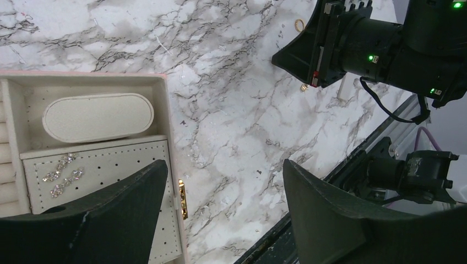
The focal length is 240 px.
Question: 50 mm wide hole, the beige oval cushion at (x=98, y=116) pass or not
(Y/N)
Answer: Y.

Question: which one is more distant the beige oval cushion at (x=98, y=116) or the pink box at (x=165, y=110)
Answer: The pink box.

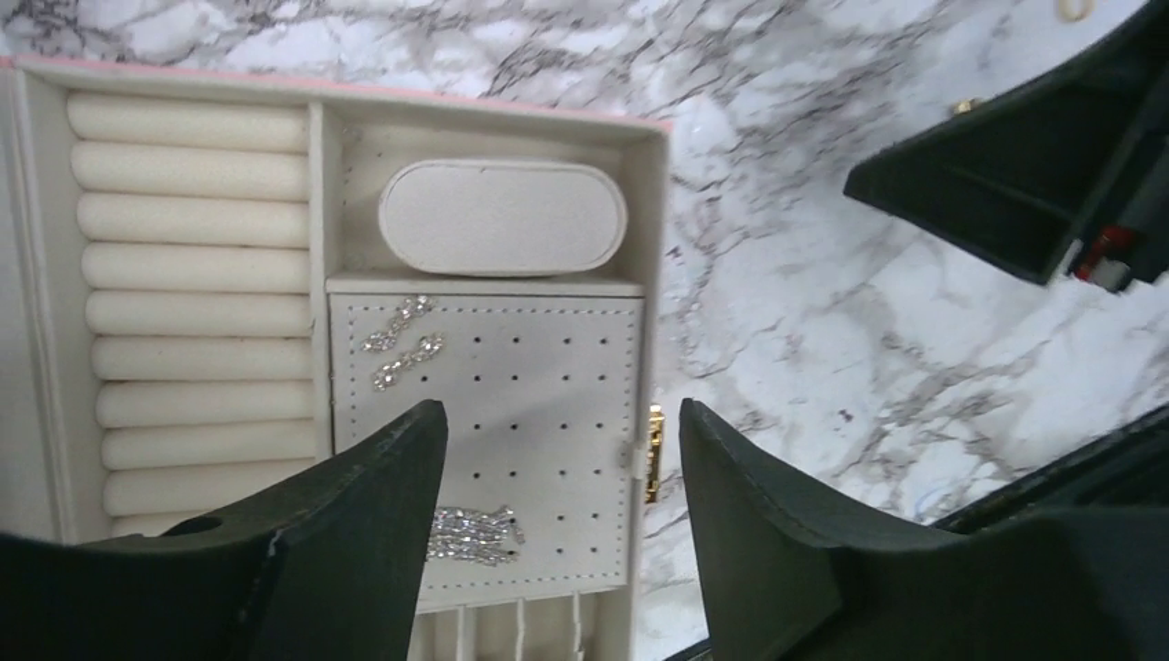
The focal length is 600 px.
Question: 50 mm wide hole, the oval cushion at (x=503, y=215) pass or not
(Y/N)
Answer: Y.

